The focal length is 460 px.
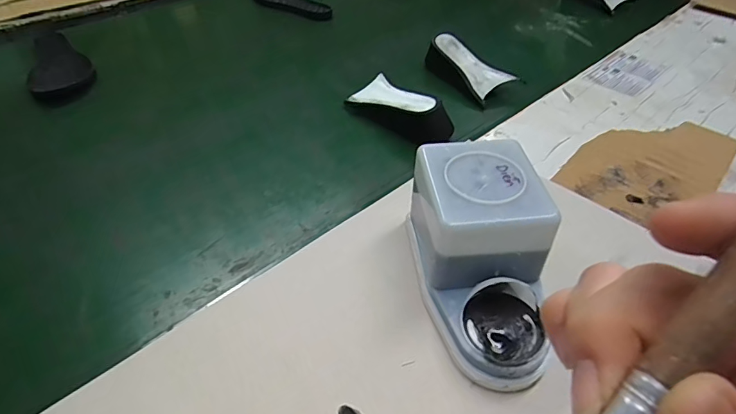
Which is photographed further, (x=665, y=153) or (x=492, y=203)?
(x=665, y=153)

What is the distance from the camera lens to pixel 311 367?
364 millimetres

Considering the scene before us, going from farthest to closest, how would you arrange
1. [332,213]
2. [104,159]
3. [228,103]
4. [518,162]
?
[228,103] → [104,159] → [332,213] → [518,162]

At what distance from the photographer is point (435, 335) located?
0.383 meters

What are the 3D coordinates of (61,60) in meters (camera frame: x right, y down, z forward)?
(-0.486, -0.233, 0.724)

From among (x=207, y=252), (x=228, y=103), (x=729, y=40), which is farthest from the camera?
(x=729, y=40)

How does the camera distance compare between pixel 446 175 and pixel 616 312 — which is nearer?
pixel 616 312

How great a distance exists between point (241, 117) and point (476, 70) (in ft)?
1.193

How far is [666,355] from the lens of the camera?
10.4 cm

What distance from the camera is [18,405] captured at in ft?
1.166

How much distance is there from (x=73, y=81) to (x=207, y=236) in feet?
1.379

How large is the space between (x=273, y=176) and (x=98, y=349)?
25.9 centimetres

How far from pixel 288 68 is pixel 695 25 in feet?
2.508

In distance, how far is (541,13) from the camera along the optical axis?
4.670 ft

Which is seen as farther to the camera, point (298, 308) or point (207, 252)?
point (207, 252)

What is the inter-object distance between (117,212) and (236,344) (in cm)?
23.8

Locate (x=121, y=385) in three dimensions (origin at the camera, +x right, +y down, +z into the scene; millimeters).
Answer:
(-184, 133, 340)

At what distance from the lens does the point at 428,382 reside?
35.2 centimetres

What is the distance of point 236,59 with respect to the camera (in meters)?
0.811

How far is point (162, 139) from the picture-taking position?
0.615m

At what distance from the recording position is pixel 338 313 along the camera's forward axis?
15.61 inches

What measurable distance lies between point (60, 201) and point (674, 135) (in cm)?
73.3

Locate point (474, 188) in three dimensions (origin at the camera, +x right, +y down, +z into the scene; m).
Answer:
(0.086, -0.015, 0.367)
